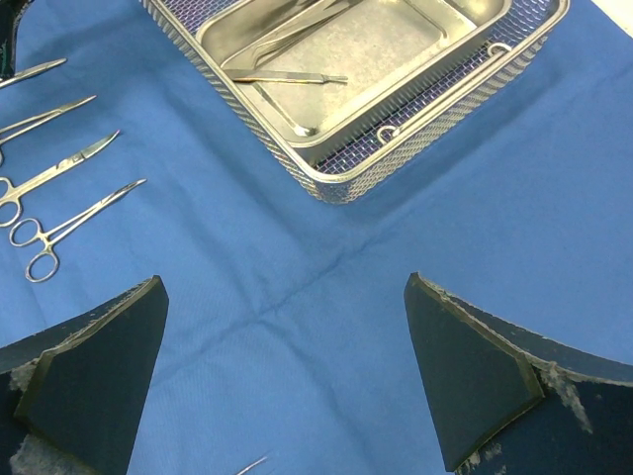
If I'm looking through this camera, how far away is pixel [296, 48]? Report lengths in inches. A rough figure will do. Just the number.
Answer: 16
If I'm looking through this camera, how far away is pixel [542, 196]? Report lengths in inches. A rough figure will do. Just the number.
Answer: 14
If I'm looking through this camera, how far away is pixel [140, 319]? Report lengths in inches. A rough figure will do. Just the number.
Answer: 5
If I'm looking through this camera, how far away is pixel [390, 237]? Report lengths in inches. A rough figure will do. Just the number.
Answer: 14
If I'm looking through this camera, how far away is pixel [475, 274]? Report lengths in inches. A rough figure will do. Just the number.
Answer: 13
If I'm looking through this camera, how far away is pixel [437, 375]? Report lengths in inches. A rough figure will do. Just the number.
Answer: 5
